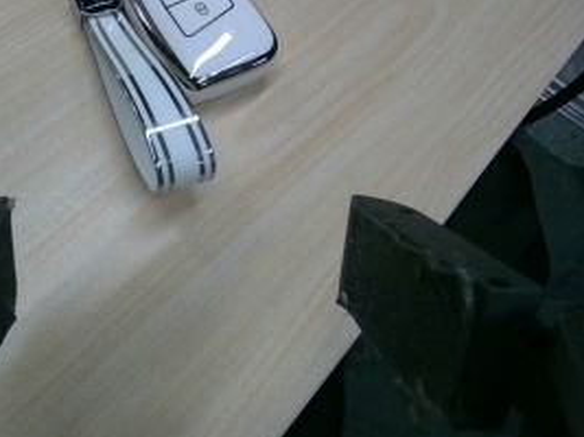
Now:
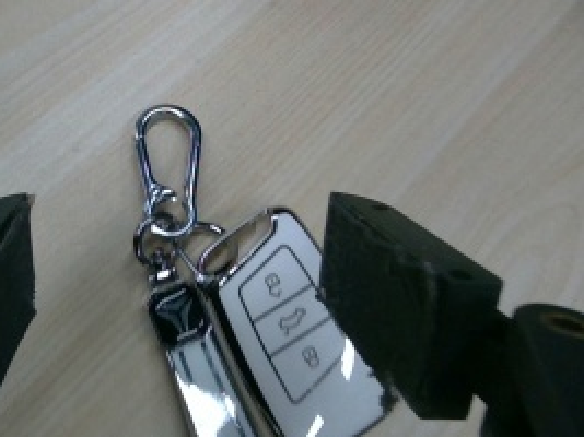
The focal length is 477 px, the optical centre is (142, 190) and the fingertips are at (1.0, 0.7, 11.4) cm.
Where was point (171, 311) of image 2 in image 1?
out of view
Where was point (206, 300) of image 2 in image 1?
out of view
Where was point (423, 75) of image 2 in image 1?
out of view
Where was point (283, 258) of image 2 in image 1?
out of view
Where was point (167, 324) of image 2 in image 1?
out of view
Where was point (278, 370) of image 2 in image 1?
[174, 16]
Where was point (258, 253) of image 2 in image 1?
out of view
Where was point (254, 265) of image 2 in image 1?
out of view
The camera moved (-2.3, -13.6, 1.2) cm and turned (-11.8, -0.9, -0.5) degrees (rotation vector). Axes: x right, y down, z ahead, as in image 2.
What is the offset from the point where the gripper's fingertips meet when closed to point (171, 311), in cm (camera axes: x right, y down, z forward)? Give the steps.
In image 1: out of view, so can't triangulate
Depth: about 13.4 cm
Right of the camera = (x - centre x) * depth / focal length = (171 - 142) * 13.4 / 477 = 0.8 cm
Down from the camera = (y - centre y) * depth / focal length = (311 - 190) * 13.4 / 477 = 3.4 cm
From the fingertips = (right, down, depth) - fingertips = (0.8, 3.4, 13.4) - (1.0, 0.7, 11.4) = (-0.2, 2.7, 2.0) cm
Between the fingers? no
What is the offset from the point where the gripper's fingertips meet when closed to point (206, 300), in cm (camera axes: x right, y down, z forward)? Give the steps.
In image 1: out of view, so can't triangulate
Depth: about 13.3 cm
Right of the camera = (x - centre x) * depth / focal length = (206 - 142) * 13.3 / 477 = 1.8 cm
Down from the camera = (y - centre y) * depth / focal length = (300 - 190) * 13.3 / 477 = 3.1 cm
From the fingertips = (right, down, depth) - fingertips = (1.8, 3.1, 13.3) - (1.0, 0.7, 11.4) = (0.8, 2.4, 1.9) cm
Between the fingers? no
